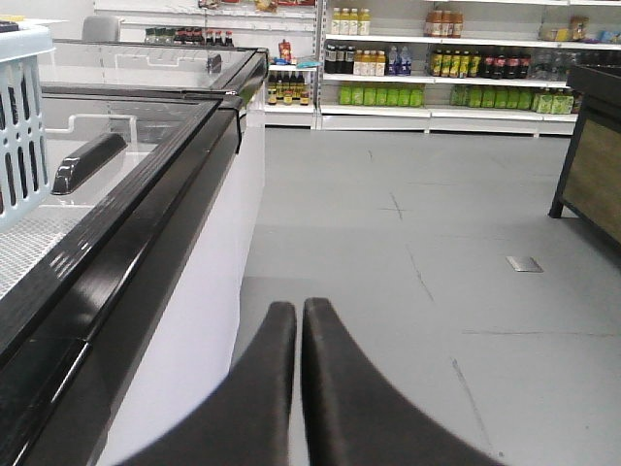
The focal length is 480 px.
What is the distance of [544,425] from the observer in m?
1.282

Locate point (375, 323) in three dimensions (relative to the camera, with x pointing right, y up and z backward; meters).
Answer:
(0.262, -0.383, -1.646)

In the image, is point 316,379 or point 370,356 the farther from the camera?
point 370,356

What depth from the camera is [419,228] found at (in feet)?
7.628

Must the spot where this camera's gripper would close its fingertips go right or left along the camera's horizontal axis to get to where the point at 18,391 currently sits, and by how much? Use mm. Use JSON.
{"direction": "left", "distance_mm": 142}

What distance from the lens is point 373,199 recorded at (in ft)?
8.810

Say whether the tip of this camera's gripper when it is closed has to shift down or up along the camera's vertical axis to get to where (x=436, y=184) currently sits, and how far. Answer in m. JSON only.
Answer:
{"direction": "up", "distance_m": 0.194}

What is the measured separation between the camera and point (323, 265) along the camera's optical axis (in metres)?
2.002

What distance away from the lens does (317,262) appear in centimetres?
201.5

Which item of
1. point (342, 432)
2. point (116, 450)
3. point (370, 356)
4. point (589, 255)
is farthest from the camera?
point (589, 255)

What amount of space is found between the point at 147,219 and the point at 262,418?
381mm

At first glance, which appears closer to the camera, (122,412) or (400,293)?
(122,412)

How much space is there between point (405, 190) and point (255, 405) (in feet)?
9.047

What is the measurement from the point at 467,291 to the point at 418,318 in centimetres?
29.0

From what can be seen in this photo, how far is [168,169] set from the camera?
55.8 cm

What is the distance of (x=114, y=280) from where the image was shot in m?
0.347

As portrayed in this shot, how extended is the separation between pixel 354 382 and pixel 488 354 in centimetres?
161.6

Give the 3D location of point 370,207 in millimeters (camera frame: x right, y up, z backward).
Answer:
(386, 27, -2585)

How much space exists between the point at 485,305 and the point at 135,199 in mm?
1593

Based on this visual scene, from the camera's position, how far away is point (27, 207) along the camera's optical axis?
44.7 centimetres

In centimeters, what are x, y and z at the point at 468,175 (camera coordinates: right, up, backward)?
(107.7, 23.6, -305.5)

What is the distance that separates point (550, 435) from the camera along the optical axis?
1256mm

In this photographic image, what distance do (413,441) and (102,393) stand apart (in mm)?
278

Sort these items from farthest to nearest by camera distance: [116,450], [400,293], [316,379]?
[400,293], [116,450], [316,379]

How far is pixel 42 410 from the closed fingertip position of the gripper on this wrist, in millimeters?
186

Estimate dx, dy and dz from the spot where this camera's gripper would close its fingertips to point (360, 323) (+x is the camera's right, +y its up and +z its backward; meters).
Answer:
(0.211, -0.352, -1.523)

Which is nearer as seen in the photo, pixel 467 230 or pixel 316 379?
pixel 316 379
